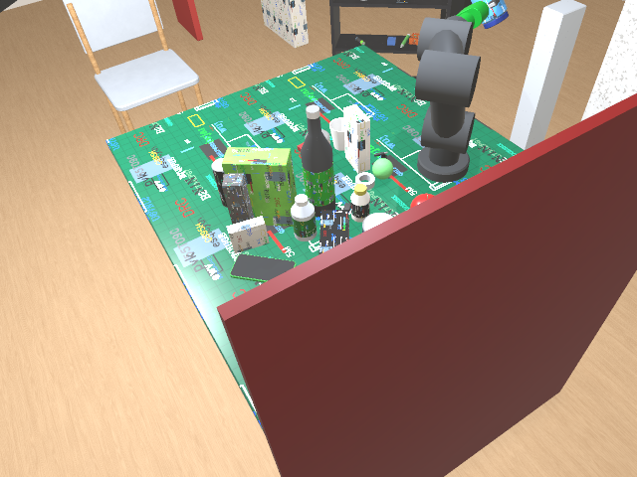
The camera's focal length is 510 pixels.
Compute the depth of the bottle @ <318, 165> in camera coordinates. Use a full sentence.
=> The distance from the camera to the bottle @ <318, 165> is 1.19 metres.
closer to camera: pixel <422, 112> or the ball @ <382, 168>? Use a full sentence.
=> Of pixel <422, 112> and the ball @ <382, 168>, the shallower in depth is the ball @ <382, 168>.
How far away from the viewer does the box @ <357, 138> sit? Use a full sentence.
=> Relative to the camera, the box @ <357, 138> sits at a depth of 1.33 metres.
